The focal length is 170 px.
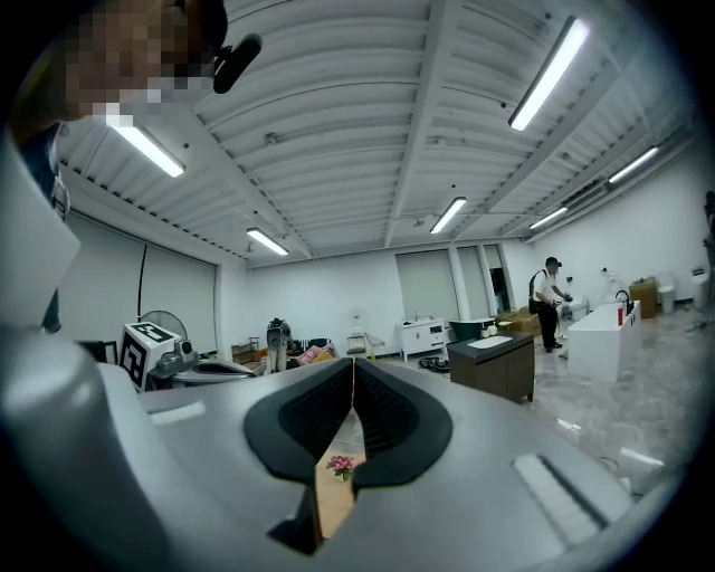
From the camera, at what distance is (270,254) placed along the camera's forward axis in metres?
4.179

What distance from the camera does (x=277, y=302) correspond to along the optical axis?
4.195 m

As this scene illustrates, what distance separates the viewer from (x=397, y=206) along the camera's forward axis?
241.2 cm

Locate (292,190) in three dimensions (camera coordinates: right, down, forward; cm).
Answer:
(-86.3, -122.9, 203.1)

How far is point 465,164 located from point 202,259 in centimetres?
497.6

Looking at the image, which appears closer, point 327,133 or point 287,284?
point 327,133

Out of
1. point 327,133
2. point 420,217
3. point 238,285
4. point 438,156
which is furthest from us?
point 238,285

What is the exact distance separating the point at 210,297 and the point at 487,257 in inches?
295.41

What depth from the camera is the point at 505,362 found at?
3.668 feet

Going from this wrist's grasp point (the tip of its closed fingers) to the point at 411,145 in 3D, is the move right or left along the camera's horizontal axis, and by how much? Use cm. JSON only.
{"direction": "right", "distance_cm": 55.7}

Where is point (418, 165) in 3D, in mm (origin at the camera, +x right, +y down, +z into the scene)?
(783, -1472, 1829)

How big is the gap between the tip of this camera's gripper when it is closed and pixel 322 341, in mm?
4168

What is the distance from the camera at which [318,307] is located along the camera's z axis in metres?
4.120

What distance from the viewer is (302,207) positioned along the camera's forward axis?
2434 mm

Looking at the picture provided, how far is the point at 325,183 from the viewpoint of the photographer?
2027mm

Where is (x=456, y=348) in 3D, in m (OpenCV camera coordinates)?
(0.991, 0.656, 1.476)

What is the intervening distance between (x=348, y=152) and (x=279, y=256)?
135.60 inches

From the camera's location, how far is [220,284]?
10.899 feet

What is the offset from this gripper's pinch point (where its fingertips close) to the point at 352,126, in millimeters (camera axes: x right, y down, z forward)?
(-31, -1511, 1152)

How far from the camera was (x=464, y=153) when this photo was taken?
5.178 ft

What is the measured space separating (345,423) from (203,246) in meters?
4.081

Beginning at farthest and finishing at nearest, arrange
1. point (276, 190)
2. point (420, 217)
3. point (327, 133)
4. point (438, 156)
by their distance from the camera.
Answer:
1. point (420, 217)
2. point (276, 190)
3. point (438, 156)
4. point (327, 133)

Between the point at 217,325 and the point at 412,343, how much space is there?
14.433 ft

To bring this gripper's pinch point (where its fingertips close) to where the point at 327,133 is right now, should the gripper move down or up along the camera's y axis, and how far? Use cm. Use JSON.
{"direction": "up", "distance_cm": 147.1}

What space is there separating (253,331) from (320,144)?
14.810 ft

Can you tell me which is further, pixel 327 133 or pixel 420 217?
pixel 420 217

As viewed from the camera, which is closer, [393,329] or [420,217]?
[420,217]
